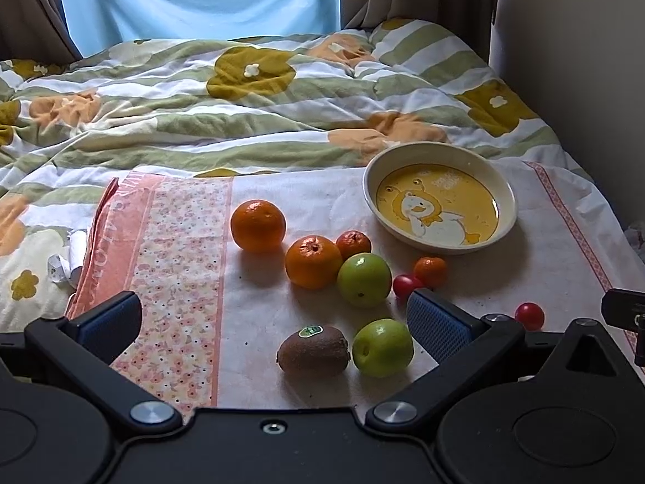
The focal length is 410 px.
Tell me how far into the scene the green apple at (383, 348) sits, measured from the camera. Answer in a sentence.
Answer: From the lens, the green apple at (383, 348) is about 32 cm away.
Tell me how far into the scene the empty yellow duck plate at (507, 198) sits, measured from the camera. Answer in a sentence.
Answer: From the lens, the empty yellow duck plate at (507, 198) is about 46 cm away.
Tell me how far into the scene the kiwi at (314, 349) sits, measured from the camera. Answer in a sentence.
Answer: From the lens, the kiwi at (314, 349) is about 33 cm away.
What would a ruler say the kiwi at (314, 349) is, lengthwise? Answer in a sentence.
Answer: Tip to tip, the kiwi at (314, 349) measures about 6 cm.
